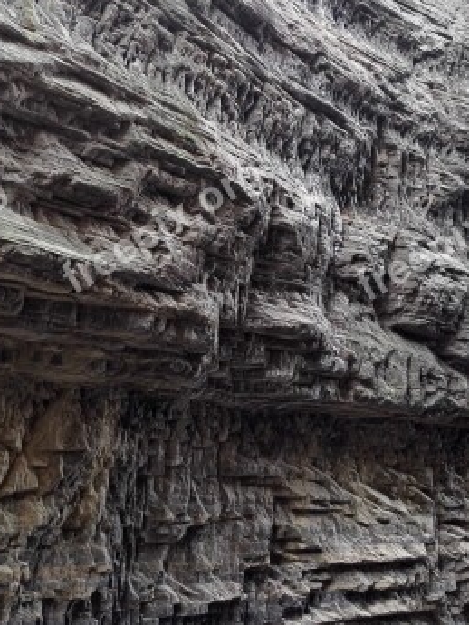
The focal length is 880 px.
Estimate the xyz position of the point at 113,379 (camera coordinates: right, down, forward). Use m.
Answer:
(-1.80, 0.99, 13.07)

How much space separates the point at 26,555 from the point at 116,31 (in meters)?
7.52

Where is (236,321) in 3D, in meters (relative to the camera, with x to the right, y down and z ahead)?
(0.03, 0.14, 13.73)

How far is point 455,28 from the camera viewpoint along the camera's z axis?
2176 centimetres

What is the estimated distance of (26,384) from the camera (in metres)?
12.8

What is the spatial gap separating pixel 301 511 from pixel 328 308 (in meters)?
3.92

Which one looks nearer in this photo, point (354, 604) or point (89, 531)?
point (89, 531)

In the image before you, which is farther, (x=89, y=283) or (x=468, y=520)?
(x=468, y=520)

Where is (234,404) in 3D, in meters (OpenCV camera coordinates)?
(0.00, 1.66, 15.98)

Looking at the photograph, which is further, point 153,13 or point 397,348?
point 397,348

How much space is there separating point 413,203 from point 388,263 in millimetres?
2029

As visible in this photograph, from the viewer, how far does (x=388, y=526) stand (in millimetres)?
18310

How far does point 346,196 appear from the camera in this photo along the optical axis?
18029 mm

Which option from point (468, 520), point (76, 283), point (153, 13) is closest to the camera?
point (76, 283)

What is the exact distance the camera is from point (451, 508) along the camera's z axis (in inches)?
795

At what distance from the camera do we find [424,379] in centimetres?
1847

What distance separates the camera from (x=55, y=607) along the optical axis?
12727 mm

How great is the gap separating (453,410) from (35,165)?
11751 mm

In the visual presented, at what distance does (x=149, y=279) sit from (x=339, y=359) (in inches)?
214

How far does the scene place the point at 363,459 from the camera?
19053 millimetres

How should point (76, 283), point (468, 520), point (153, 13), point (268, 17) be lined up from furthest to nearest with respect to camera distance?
point (468, 520)
point (268, 17)
point (153, 13)
point (76, 283)

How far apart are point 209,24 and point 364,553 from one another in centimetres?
1036

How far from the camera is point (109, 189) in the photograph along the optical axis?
11.2m
